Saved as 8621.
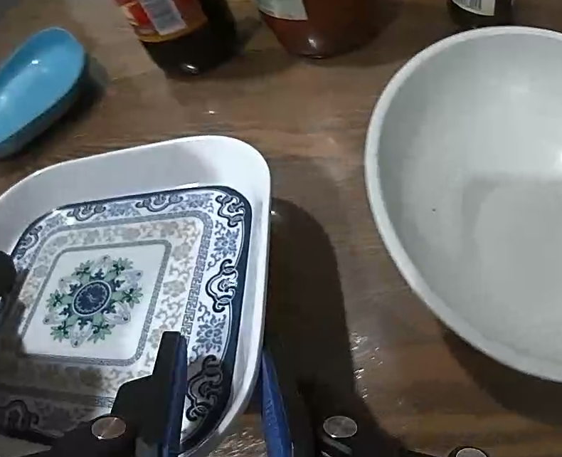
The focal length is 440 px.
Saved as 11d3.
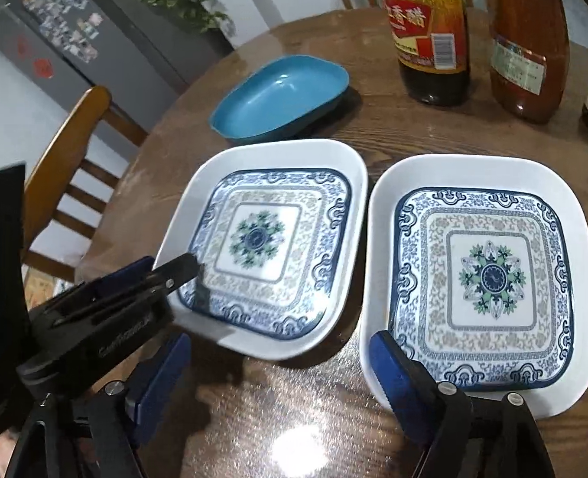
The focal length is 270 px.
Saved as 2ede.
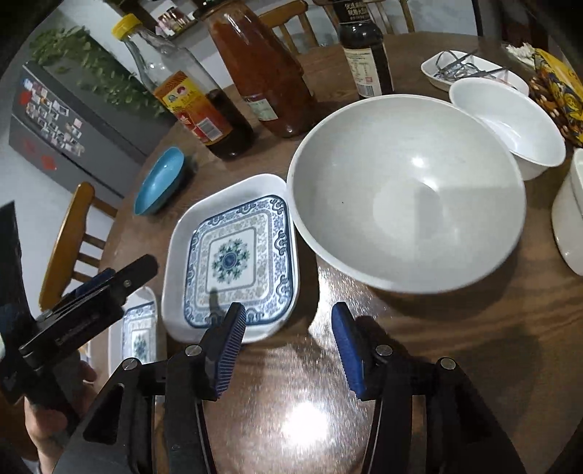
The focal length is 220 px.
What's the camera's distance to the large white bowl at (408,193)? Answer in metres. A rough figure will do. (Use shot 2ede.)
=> 0.15 m.
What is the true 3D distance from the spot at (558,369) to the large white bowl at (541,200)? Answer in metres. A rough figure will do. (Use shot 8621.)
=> 0.10 m.
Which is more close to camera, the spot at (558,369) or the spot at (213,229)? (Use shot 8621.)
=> The spot at (558,369).
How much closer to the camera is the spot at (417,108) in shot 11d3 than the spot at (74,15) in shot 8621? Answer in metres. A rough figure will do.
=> 0.20 m.
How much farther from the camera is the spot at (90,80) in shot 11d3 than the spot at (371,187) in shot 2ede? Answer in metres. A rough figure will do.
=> 0.66 m.
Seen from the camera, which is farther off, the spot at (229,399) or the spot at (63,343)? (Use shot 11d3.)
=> The spot at (229,399).
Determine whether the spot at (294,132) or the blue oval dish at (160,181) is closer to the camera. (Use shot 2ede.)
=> The spot at (294,132).
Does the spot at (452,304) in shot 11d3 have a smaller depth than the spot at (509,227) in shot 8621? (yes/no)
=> Yes.
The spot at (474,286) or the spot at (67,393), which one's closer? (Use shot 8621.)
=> The spot at (67,393).
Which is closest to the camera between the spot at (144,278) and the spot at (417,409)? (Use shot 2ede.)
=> The spot at (417,409).
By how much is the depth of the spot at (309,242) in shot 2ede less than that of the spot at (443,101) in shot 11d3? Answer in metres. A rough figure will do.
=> 0.07 m.
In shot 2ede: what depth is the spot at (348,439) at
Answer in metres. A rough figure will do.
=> 0.10 m.
